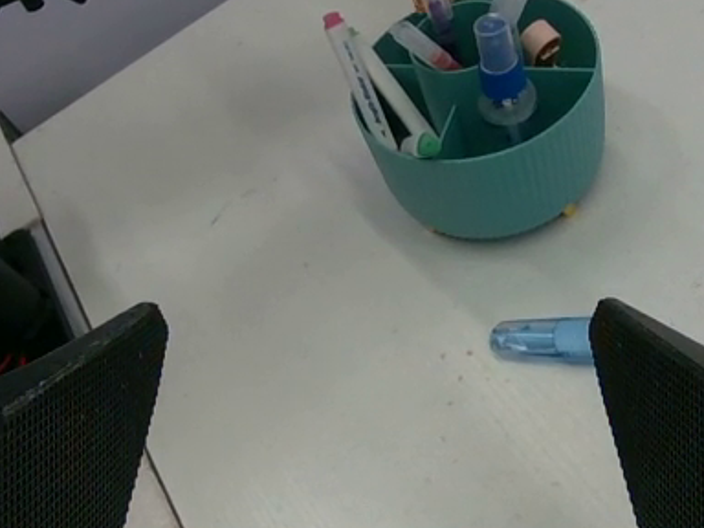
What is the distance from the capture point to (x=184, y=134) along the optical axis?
24.57 inches

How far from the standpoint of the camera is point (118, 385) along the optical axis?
12.5cm

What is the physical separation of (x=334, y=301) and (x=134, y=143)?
279mm

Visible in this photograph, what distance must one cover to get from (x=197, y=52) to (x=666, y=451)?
0.658 metres

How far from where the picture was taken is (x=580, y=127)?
1.257 feet

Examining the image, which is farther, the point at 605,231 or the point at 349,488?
the point at 605,231

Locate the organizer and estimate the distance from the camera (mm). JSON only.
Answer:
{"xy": [483, 127], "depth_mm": 409}

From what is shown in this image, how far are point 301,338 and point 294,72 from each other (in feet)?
0.878

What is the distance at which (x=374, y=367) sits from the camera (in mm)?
435

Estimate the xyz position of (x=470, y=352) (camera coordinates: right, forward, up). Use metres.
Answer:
(0.069, 0.420, -0.051)

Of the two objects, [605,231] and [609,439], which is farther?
[605,231]

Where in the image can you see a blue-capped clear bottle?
(499, 74)

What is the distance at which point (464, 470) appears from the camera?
0.384m

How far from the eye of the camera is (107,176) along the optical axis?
0.627m

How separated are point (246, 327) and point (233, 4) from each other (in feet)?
1.274

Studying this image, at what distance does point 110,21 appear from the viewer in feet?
2.392

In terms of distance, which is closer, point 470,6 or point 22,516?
point 22,516

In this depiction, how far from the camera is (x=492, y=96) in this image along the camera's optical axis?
0.363 m

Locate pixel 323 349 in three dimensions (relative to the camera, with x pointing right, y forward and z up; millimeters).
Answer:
(-17, 455, -52)
